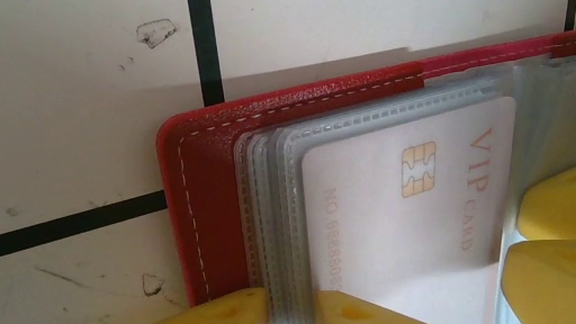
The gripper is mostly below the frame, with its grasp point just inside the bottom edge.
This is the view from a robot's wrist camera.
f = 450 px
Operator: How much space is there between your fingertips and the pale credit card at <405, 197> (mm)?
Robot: It measures 34 millimetres.
